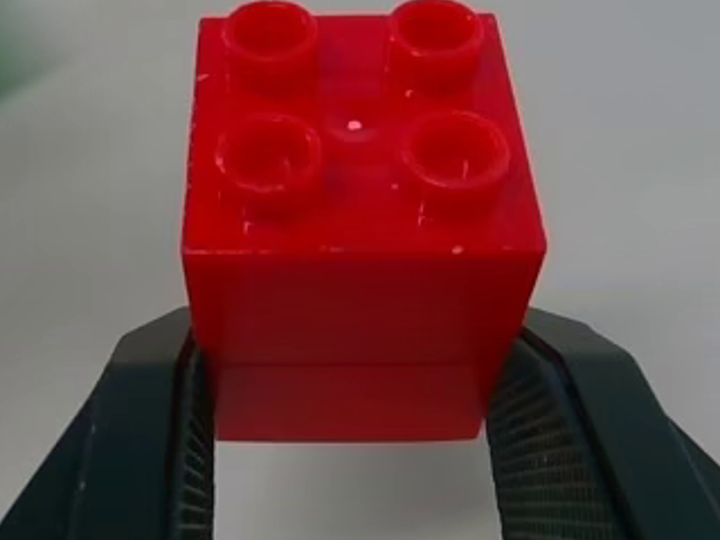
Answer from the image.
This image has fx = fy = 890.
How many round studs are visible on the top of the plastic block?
There are four round studs visible on the top of the block.
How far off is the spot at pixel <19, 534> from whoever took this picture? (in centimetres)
6.4 cm
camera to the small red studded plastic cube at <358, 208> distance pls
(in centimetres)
7.7 cm
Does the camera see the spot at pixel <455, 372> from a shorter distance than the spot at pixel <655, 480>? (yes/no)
no
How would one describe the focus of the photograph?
The image is somewhat soft overall, and the background is plain and blurred.
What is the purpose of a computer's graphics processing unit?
Rendering images and performing parallel calculations
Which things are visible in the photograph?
The photograph shows a red studded plastic block, two dark gripper fingers, a pale grey surface and a blurred green area in one corner.
